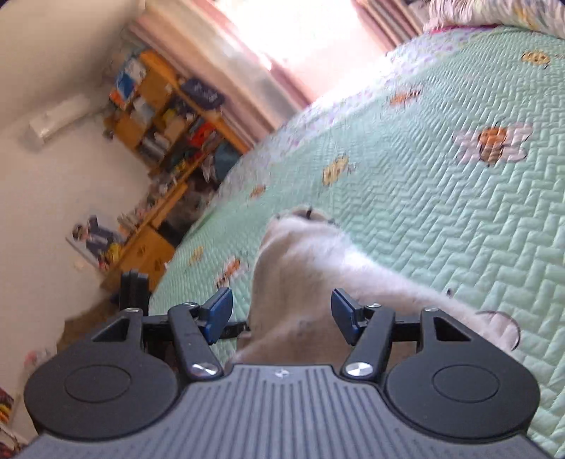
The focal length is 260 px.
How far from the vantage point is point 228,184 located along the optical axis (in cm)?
154.4

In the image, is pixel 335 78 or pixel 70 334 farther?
pixel 335 78

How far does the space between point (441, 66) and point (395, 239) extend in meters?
0.689

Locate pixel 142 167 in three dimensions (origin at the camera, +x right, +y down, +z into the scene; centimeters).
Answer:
(-156.9, -68.8, 258.8)

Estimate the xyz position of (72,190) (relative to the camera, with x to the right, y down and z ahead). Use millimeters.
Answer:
(-1928, -359, 1834)

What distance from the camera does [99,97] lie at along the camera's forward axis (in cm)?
227.5

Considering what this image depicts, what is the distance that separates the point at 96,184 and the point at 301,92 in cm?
215.7

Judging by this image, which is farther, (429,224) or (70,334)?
(70,334)

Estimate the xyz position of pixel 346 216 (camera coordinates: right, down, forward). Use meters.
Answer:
(0.108, -0.023, 0.445)

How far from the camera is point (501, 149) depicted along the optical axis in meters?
0.262

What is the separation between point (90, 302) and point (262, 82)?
2.432m

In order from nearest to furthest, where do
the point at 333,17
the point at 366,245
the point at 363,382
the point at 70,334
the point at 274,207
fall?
the point at 363,382 → the point at 366,245 → the point at 274,207 → the point at 70,334 → the point at 333,17

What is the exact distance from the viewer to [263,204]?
80.5cm

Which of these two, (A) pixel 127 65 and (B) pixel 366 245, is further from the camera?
(A) pixel 127 65

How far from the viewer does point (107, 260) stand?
5.997 ft

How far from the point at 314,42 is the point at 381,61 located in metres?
1.106

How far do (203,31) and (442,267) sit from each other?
2.729 metres

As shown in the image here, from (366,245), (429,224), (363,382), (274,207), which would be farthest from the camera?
(274,207)

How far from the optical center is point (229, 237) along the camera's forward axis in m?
0.810

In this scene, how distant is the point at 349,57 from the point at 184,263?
2267mm

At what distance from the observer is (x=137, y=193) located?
7.949 ft

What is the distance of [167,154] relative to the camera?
252.1 centimetres

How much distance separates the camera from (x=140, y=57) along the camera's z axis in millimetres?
1866
